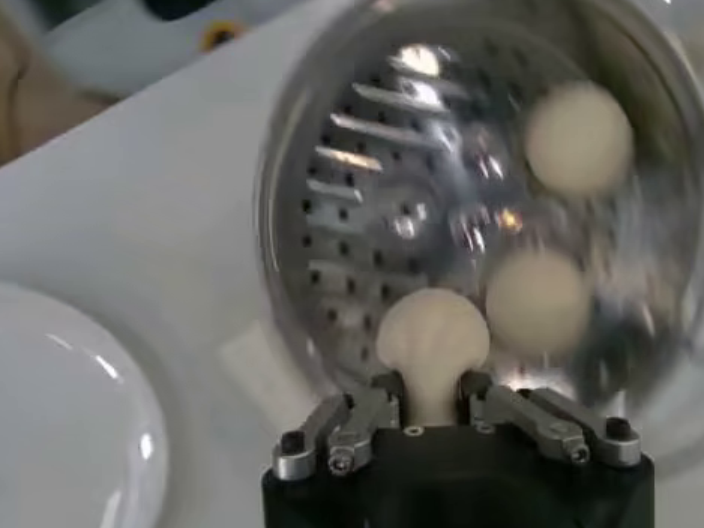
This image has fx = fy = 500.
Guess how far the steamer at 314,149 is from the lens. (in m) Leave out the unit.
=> 0.329
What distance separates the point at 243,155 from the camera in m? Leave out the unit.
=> 0.476
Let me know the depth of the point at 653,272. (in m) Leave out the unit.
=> 0.322
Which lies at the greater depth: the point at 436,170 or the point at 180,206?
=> point at 180,206
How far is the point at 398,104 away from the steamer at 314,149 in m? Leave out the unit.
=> 0.066
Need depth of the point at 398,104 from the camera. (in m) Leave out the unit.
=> 0.336
